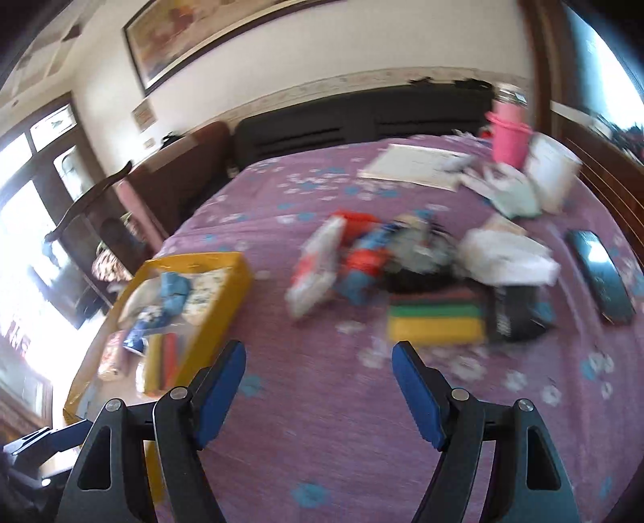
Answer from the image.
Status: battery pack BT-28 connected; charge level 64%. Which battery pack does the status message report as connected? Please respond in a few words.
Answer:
Battery pack BT-28
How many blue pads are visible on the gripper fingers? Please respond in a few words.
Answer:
Two blue pads
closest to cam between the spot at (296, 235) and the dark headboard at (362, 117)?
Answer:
The spot at (296, 235).
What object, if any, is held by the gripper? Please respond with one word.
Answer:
Nothing
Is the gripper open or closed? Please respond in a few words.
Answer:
It is open
